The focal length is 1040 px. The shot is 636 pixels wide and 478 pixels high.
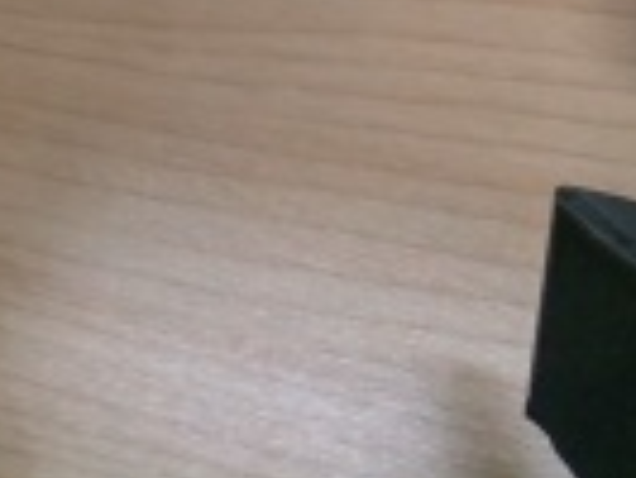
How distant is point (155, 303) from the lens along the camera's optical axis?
0.125 meters

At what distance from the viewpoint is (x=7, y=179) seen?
0.132 meters

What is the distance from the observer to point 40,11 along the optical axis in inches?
5.68

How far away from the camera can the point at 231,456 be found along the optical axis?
0.118 metres

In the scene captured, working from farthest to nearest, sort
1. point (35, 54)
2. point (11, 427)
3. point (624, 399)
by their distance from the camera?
point (35, 54)
point (11, 427)
point (624, 399)

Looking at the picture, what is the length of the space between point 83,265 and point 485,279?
0.049 metres

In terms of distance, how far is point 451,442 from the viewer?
4.75 inches

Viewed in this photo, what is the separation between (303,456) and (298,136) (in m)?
0.042

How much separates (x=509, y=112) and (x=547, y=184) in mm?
11

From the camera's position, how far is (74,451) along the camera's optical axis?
4.57 inches

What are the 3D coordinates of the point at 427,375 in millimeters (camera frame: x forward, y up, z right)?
(124, -16, 12)

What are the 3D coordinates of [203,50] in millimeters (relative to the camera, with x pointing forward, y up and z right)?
(143, 26, -16)

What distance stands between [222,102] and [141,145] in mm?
13

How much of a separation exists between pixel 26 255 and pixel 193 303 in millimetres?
22

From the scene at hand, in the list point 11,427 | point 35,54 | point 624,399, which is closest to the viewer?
point 624,399

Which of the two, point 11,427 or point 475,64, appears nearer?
point 11,427

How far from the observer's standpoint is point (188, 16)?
5.73 inches

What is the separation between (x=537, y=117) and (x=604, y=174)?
0.011m

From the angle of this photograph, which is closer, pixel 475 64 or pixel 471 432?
pixel 471 432

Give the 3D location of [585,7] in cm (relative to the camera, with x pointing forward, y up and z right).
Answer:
(15.0, 3.2, 3.6)

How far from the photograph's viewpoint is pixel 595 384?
92 millimetres

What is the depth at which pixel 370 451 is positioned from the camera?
119 millimetres
